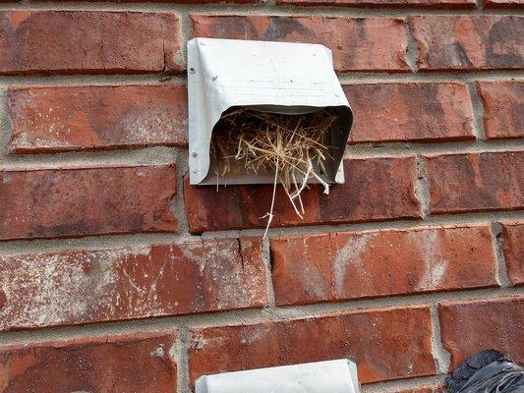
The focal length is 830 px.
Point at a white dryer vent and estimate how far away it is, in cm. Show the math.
Position in the image: (264, 93)
Opposite edges: (188, 93), (345, 97)
Size in pixels = √((345 - 188)² + (97 - 93)²) = 157 px
True size ≈ 15.7 cm
Distance = focal length × true size / size in pixels = 830 × 15.7 / 157 = 83.0 cm
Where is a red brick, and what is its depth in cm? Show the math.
Position in the image: (322, 342)
Opposite edges: (191, 348), (429, 340)
Size in pixels = √((429 - 191)² + (348 - 340)²) = 238 px
True size ≈ 24.2 cm
Distance = focal length × true size / size in pixels = 830 × 24.2 / 238 = 84.4 cm
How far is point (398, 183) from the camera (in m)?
0.883
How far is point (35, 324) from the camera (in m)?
0.794
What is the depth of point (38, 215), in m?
0.812
